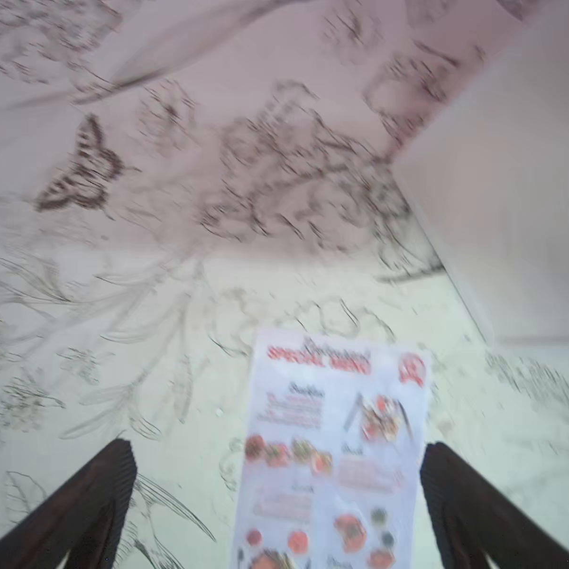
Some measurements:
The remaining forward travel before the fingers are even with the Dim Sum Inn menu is 108 millimeters.
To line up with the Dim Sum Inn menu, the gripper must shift right.
